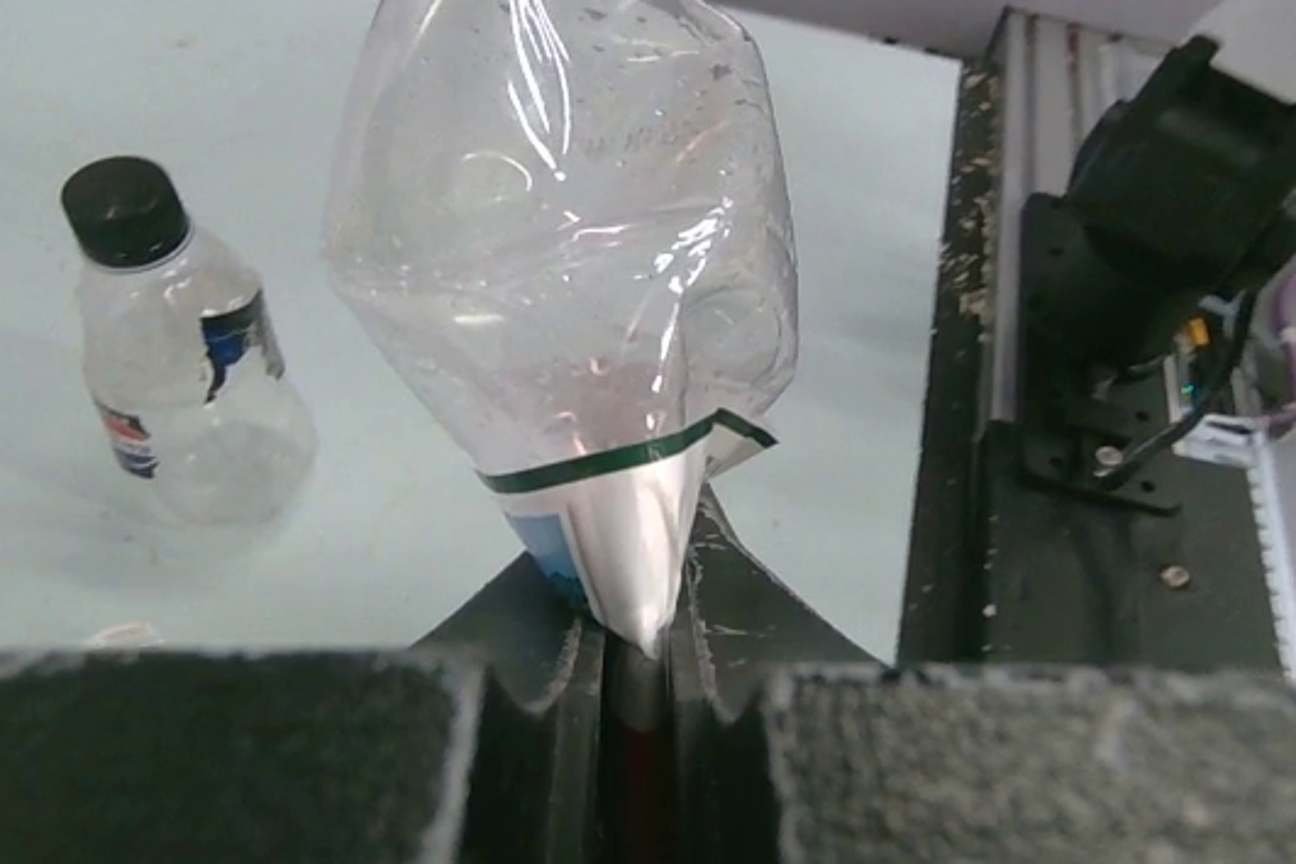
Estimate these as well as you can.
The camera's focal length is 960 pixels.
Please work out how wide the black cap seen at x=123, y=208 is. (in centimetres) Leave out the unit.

2.9

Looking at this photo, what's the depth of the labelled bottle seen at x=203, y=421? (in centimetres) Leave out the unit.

31.0

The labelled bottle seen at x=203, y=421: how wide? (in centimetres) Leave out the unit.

5.9

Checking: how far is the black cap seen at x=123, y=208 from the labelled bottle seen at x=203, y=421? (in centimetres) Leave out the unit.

7.7

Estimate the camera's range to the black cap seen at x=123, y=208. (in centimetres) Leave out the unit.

26.4

